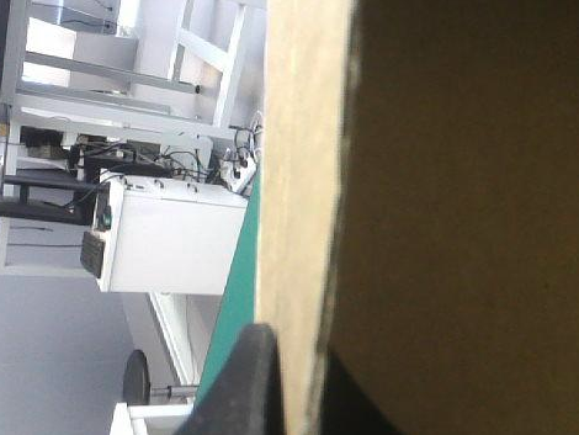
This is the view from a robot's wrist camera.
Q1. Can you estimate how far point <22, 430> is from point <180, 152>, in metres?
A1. 1.41

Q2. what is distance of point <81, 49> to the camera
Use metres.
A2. 3.79

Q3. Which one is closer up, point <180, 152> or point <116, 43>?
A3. point <180, 152>

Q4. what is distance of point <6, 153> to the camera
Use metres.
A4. 2.47

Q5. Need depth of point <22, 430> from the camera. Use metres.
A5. 2.58

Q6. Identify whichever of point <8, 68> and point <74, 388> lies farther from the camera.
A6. point <74, 388>

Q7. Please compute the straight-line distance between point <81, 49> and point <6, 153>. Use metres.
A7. 1.55

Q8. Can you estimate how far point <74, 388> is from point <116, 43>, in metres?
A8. 2.17

